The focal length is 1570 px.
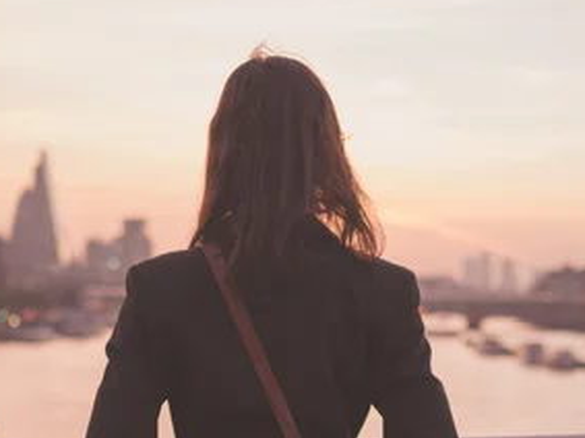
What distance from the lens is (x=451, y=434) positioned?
2.80m

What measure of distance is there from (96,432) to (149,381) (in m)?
0.13

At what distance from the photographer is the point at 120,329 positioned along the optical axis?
110 inches

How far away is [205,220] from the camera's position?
2877mm

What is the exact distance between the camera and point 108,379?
2727mm

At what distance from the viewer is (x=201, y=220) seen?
9.44ft

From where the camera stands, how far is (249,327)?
2723 millimetres

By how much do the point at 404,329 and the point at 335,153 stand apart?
343mm

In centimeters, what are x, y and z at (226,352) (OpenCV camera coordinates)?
(-12, 23, 274)

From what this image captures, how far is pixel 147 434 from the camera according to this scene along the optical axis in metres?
2.74

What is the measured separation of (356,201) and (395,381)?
336 millimetres

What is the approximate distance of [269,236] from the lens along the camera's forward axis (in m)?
2.77

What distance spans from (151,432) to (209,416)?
0.11 metres

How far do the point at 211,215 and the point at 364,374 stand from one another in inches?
15.8

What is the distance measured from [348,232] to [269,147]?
22 cm

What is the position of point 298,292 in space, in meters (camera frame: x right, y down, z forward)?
(0.01, 0.13, 2.79)

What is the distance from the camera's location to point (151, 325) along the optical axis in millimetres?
2765

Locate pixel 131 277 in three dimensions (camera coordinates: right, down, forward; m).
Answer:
(-0.29, 0.11, 2.82)
